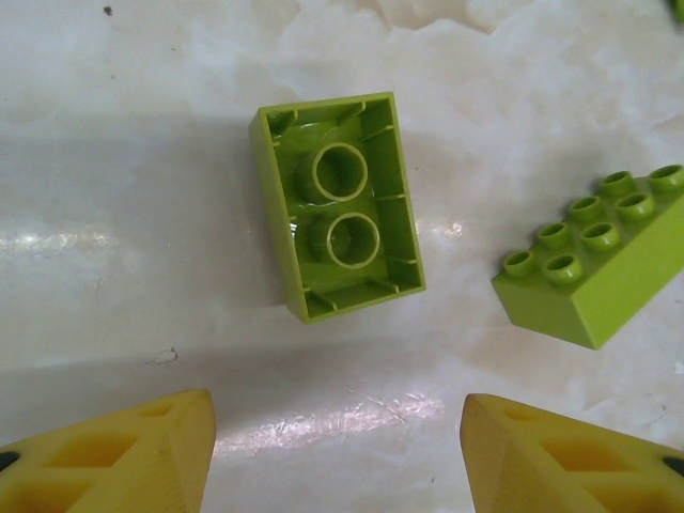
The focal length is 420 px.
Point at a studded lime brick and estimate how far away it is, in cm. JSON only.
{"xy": [597, 260], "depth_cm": 11.5}
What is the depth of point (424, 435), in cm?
13.4
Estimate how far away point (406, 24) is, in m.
0.12
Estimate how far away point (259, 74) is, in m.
0.11
